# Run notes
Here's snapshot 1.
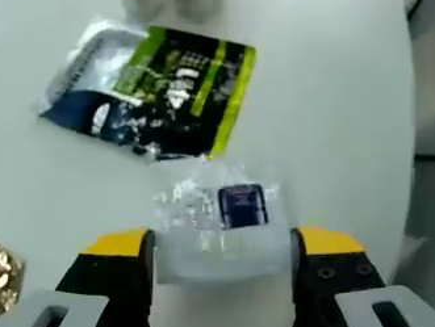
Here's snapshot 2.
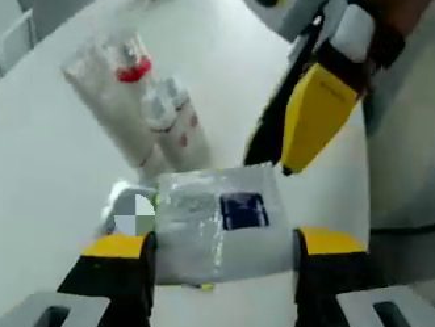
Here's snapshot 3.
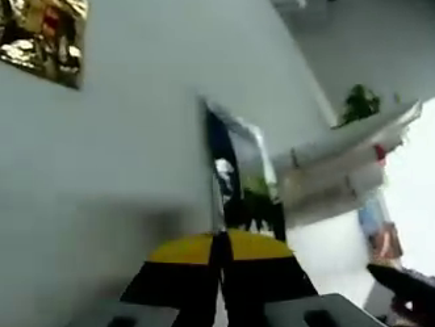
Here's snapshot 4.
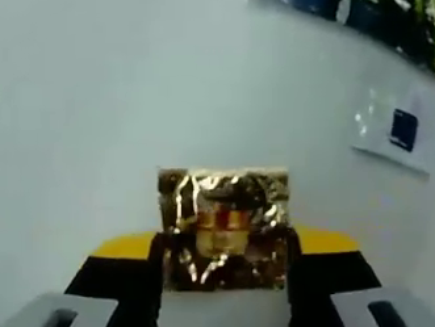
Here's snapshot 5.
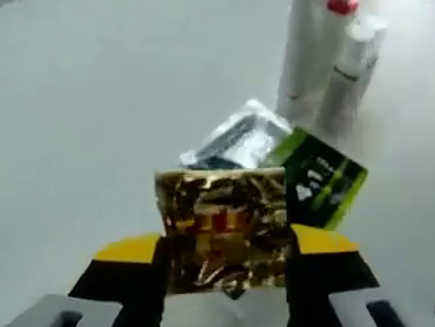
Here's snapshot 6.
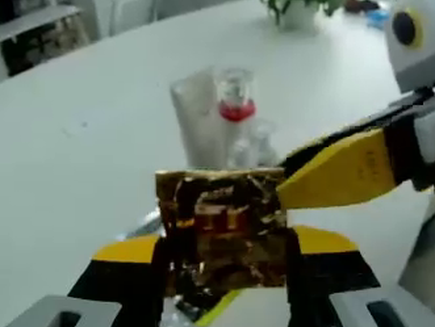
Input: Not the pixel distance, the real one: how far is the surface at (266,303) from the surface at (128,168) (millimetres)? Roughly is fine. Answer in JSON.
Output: {"value_mm": 297}
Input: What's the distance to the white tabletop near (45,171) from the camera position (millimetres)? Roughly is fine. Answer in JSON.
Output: {"value_mm": 442}
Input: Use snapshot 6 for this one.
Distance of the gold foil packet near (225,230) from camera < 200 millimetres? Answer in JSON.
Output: {"value": true}
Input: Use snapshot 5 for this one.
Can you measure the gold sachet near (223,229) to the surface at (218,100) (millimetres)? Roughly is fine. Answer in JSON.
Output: {"value_mm": 236}
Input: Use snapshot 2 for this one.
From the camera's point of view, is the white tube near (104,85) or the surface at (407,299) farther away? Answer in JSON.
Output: {"value": "white tube near (104,85)"}
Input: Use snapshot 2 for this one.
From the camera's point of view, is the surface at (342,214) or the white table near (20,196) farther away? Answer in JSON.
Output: {"value": "white table near (20,196)"}
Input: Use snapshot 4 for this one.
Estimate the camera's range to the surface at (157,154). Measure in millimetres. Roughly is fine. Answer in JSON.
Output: {"value_mm": 147}
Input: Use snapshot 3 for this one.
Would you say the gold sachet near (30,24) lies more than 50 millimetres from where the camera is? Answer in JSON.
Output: {"value": true}
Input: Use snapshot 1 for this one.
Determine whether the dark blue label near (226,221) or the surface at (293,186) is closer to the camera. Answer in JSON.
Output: {"value": "dark blue label near (226,221)"}
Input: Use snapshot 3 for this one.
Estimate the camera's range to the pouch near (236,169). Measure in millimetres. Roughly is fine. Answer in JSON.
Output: {"value_mm": 236}
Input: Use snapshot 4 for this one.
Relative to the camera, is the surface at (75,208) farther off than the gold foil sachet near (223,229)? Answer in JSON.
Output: {"value": true}
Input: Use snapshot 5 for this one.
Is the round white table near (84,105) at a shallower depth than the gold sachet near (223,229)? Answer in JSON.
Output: {"value": false}
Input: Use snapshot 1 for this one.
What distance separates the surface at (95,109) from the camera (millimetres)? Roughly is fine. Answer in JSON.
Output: {"value_mm": 194}
